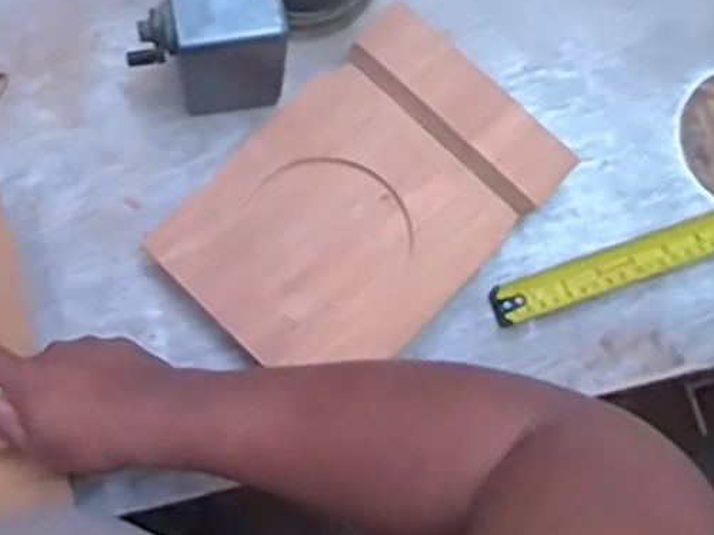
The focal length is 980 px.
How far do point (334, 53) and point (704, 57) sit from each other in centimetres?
27.1

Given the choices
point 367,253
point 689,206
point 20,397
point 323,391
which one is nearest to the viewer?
point 323,391

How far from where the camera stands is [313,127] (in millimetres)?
667

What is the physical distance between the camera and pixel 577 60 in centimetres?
73.8

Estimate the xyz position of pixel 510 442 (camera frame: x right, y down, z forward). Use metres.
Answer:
(0.065, 0.075, 0.428)

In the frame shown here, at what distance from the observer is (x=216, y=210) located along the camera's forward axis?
2.132ft

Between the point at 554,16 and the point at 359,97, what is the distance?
0.177 m

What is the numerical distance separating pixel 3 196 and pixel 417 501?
0.380m

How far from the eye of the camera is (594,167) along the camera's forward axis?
72.2 centimetres

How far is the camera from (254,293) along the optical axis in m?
0.637

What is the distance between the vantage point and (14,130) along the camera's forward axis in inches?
26.65

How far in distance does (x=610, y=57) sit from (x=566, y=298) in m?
0.191

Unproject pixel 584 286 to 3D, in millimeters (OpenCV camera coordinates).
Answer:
(154, 13, 683)

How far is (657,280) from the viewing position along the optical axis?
0.706 metres

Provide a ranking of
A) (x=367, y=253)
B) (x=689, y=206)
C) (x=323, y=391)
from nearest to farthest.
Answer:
1. (x=323, y=391)
2. (x=367, y=253)
3. (x=689, y=206)

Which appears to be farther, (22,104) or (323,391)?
(22,104)

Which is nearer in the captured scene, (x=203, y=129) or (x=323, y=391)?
(x=323, y=391)

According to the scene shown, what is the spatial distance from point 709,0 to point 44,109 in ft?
1.621

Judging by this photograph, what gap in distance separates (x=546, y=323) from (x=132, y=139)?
1.035ft

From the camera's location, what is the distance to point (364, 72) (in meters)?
0.692

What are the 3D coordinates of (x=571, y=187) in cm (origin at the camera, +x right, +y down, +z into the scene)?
(15.2, -5.7, 71.8)

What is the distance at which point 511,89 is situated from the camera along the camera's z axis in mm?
731

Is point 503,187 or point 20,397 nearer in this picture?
point 20,397
